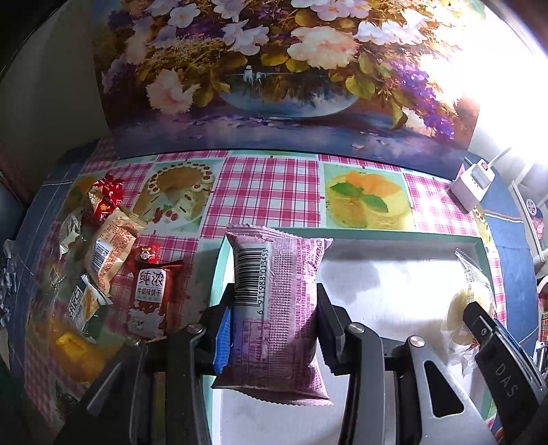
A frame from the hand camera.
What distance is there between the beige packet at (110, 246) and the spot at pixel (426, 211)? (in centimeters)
I'd say 38 centimeters.
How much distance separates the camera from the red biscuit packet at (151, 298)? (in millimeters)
About 158 millimeters from the camera.
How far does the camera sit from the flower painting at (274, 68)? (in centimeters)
Roughly 19 centimeters from the viewpoint.
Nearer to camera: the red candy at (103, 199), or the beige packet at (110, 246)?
The beige packet.
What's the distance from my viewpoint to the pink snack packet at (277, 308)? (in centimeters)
Approximately 9 centimeters.
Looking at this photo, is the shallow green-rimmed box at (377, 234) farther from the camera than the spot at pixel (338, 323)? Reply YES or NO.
YES
